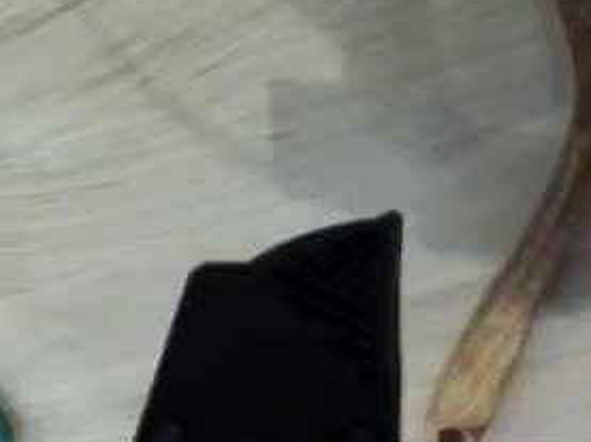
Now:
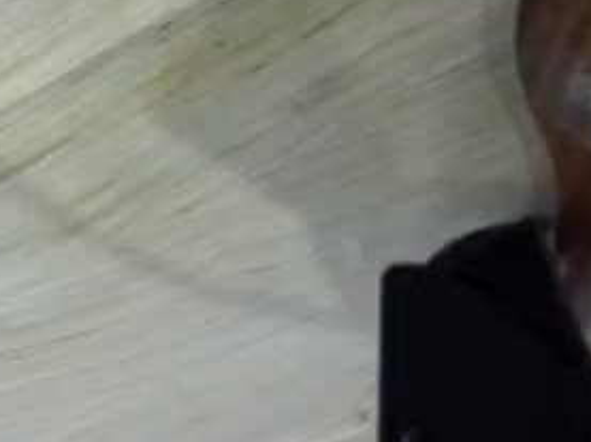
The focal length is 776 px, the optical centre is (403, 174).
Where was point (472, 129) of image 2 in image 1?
[492, 10]
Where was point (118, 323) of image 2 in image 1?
[142, 177]
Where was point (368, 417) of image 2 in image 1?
hidden
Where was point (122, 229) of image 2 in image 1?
[148, 84]
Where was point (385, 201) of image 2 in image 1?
[400, 79]
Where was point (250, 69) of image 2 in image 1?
out of view
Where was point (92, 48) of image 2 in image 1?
out of view
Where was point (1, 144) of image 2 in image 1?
out of view
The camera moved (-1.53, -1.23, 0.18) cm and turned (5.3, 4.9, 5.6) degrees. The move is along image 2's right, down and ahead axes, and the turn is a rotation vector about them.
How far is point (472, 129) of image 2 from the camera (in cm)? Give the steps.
Same point in image 1: (492, 10)
Lens distortion: small
Without the rotation = (492, 10) rotated by (-5.3, -4.9, -5.6) degrees = (412, 80)
Parallax in x = 412 - 472 = -60 px
Pixels from centre = 412 - 403 = 9 px
Depth = (focal length * move right - pixels from centre * move ahead) / parallax = (776 * (-1.53) - 9 * 0.18) / (-60) = (-1187.28 - 1.62) / (-60) = -1188.9 / (-60) = 19.8 cm
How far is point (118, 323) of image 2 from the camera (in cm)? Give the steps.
Same point in image 1: (142, 177)
Lens distortion: small
Without the rotation = (142, 177) rotated by (-5.3, -4.9, -5.6) degrees = (69, 280)
Parallax in x = 69 - 118 = -49 px
Pixels from centre = 69 - 403 = -334 px
Depth = (focal length * move right - pixels from centre * move ahead) / parallax = (776 * (-1.53) - (-334) * 0.18) / (-49) = (-1187.28 - (-60.12)) / (-49) = -1127.16 / (-49) = 23.0 cm
